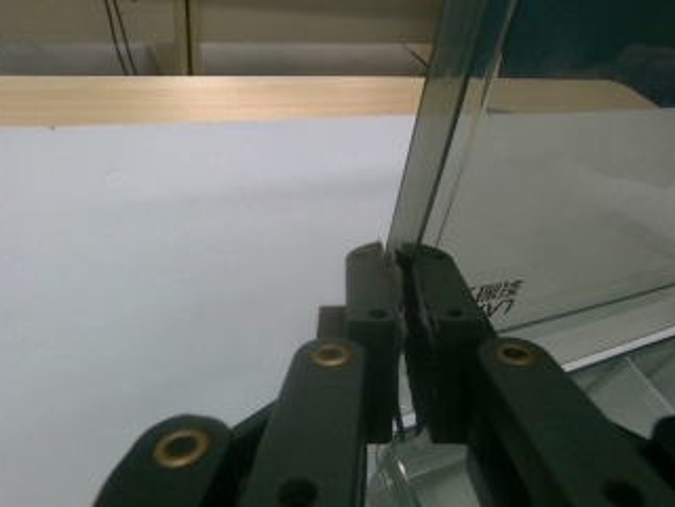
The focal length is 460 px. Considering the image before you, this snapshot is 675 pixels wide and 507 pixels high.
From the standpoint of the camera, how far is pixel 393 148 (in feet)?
1.006

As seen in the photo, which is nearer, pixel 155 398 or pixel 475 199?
pixel 475 199

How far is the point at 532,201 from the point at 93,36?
4.603 ft

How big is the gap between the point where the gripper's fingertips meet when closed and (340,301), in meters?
0.096

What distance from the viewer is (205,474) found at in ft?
0.177

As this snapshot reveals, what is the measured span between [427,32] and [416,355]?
178.9 centimetres

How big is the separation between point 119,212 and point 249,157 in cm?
8.1

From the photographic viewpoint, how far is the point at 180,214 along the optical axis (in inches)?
8.96

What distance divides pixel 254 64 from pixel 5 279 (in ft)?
4.715

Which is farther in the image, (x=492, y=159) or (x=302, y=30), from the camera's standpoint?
(x=302, y=30)

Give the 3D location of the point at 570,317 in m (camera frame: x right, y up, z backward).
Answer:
(0.093, -0.026, -0.179)

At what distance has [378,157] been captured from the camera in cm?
29.7

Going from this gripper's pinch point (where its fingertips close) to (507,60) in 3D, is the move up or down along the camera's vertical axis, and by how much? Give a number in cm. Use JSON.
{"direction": "up", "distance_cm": 4.5}

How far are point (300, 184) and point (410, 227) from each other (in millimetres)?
163

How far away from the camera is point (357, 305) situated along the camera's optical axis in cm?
8.4

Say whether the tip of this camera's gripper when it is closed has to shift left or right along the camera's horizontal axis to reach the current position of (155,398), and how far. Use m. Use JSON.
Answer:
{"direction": "left", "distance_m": 0.077}

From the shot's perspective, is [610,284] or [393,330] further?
[610,284]

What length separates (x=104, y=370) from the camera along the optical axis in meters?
0.166

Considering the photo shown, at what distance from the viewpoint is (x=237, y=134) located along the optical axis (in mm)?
284

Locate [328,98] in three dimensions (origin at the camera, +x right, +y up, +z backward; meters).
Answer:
(-0.008, 0.131, -0.386)

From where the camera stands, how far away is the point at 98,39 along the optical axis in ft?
4.006

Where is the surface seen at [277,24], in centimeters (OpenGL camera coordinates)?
(-18.4, 70.3, -140.7)

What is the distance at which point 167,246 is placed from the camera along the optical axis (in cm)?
21.2

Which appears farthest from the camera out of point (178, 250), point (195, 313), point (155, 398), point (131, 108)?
point (131, 108)

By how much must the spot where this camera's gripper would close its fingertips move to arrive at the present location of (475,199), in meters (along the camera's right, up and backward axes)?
(0.020, 0.020, 0.005)

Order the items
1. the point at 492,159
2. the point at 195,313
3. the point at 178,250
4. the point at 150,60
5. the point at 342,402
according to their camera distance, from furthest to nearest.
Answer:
the point at 150,60 > the point at 178,250 > the point at 195,313 > the point at 492,159 > the point at 342,402

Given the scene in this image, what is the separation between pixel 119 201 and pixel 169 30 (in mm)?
1272
